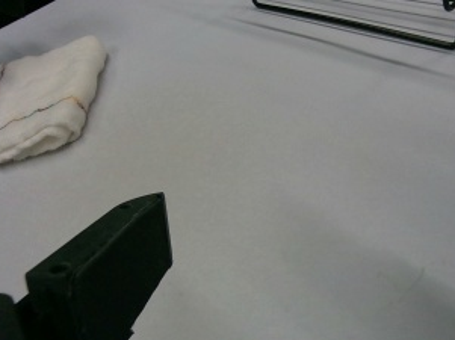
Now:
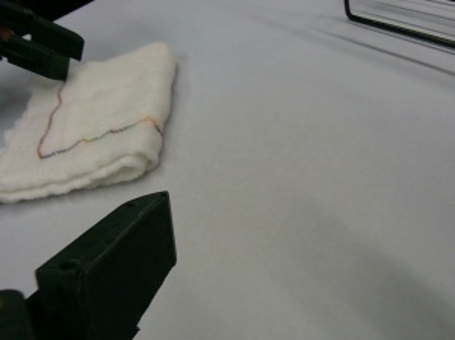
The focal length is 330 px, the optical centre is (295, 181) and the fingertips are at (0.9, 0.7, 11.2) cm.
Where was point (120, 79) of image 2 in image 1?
[52, 68]
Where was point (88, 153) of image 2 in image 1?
[17, 129]
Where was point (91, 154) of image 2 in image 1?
[19, 129]
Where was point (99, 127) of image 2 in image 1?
[28, 108]
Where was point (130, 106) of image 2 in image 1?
[57, 89]
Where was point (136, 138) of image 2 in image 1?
[58, 112]
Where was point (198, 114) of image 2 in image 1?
[120, 93]
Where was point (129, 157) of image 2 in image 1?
[50, 128]
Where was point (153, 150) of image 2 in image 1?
[74, 122]
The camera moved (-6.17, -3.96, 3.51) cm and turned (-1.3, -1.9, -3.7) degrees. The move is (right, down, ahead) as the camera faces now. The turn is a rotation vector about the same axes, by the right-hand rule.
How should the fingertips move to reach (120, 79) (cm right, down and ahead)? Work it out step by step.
Same point in image 1: (52, 68)
Lens distortion: small
With the camera's turn undone = (52, 68) rotated by (1.3, 1.9, 3.7) degrees = (74, 47)
Disparity in x = 74 − 120 = -46 px
Pixels from centre = 74 − 295 = -221 px
Depth = (focal length × move right − pixels from centre × move ahead) / disparity = (330 × (-6.17) − (-221) × 3.51) / (-46) = (-2036.1 − (-775.71)) / (-46) = -1260.39 / (-46) = 27.4 cm
Right of the camera ≈ -14.7 cm
Down from the camera ≈ -8.5 cm
From the fingertips = (right, down, depth) − fingertips = (-14.7, -8.5, 27.4) − (0.9, 0.7, 11.2) = (-15.6, -9.2, 16.2) cm
Would the fingertips close on that exact spot? no
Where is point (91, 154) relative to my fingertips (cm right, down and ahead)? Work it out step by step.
Same point in image 1: (19, 129)
Lens distortion: small
With the camera's turn undone = (19, 129) rotated by (1.3, 1.9, 3.7) degrees = (40, 106)
Disparity in x = 40 − 91 = -51 px
Pixels from centre = 40 − 295 = -255 px
Depth = (focal length × move right − pixels from centre × move ahead) / disparity = (330 × (-6.17) − (-255) × 3.51) / (-51) = (-2036.1 − (-895.05)) / (-51) = -1141.05 / (-51) = 22.4 cm
Right of the camera ≈ -14.0 cm
Down from the camera ≈ -1.8 cm
From the fingertips = (right, down, depth) − fingertips = (-14.0, -1.8, 22.4) − (0.9, 0.7, 11.2) = (-14.9, -2.5, 11.2) cm
Would the fingertips close on that exact spot? no
